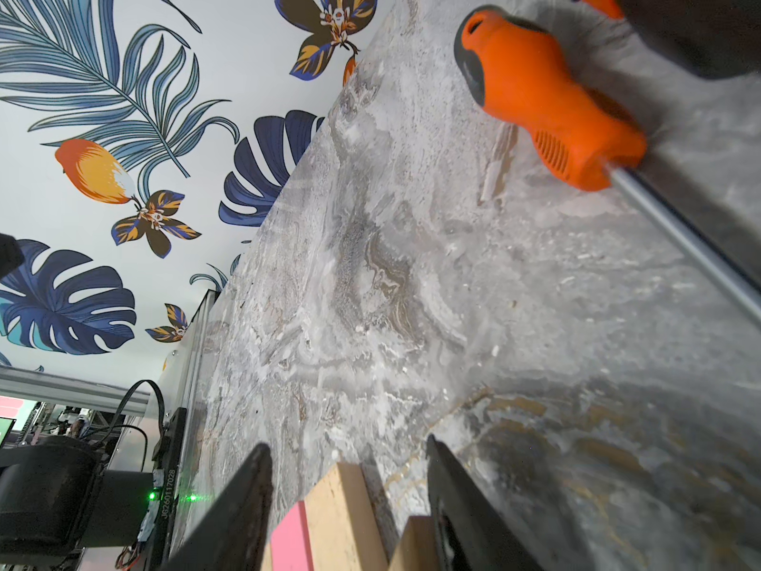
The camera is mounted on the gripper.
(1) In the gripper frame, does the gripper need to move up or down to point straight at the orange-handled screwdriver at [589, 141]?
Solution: up
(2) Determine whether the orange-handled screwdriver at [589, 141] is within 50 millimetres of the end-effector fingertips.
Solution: no
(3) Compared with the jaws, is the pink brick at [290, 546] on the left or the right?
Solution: left
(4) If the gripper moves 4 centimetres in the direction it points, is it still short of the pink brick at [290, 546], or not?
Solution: no
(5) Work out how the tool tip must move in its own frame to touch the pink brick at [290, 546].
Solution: left: 28 millimetres, down: 77 millimetres and forward: 16 millimetres
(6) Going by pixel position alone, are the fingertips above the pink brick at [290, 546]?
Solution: yes
